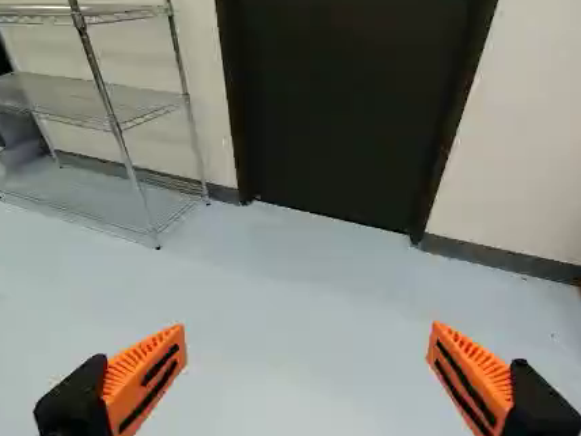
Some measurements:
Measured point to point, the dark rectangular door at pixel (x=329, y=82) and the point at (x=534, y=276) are 4 feet apart.
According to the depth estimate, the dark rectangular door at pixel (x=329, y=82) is 5 feet from the camera.
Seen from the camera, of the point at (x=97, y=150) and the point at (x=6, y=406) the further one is the point at (x=97, y=150).
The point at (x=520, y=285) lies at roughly 4 feet from the camera.
